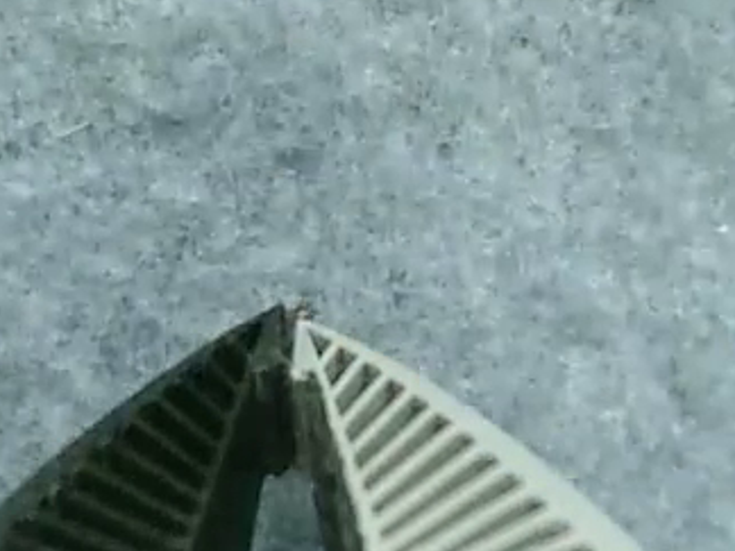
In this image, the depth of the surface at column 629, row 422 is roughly 13 centimetres.
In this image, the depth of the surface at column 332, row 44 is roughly 13 centimetres.
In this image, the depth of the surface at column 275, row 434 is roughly 12 centimetres.
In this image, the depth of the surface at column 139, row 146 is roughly 13 centimetres.
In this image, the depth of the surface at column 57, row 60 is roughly 13 centimetres.
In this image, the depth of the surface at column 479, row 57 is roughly 13 centimetres.
